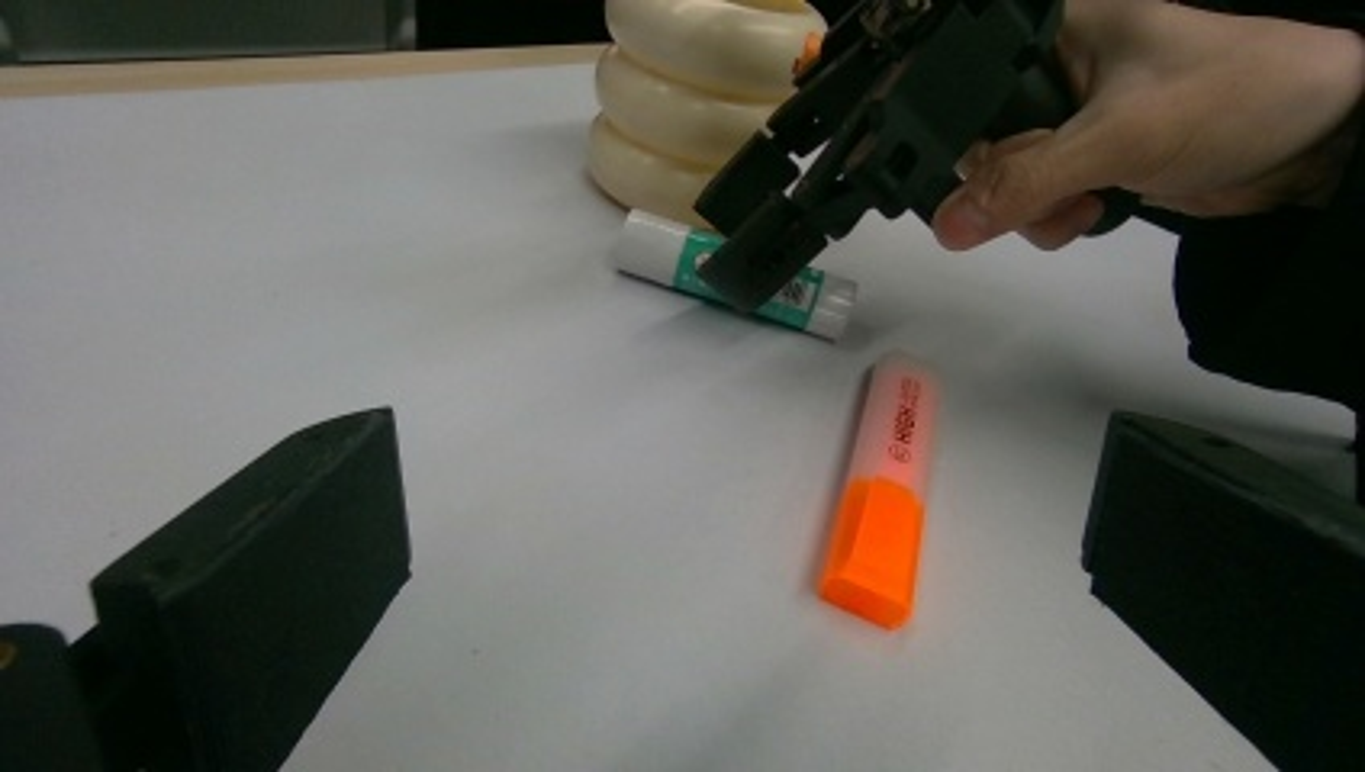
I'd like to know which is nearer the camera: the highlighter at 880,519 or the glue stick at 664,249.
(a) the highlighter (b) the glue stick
a
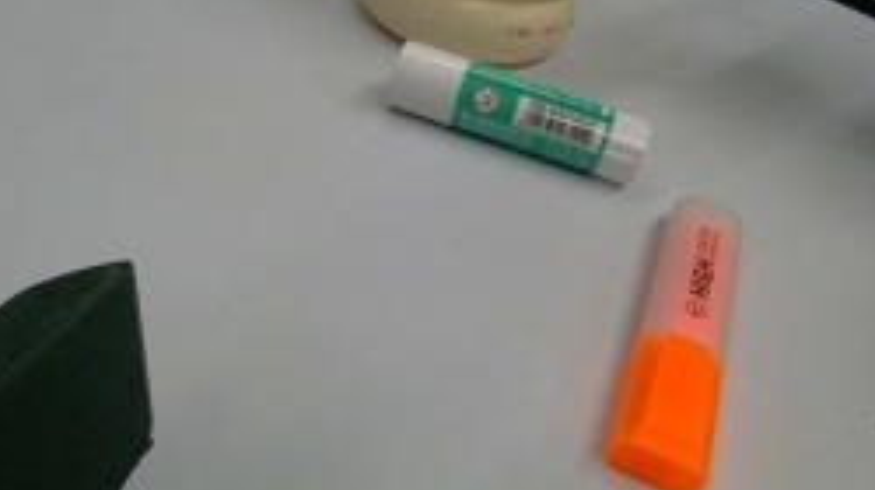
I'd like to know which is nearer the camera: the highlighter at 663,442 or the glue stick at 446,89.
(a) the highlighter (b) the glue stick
a
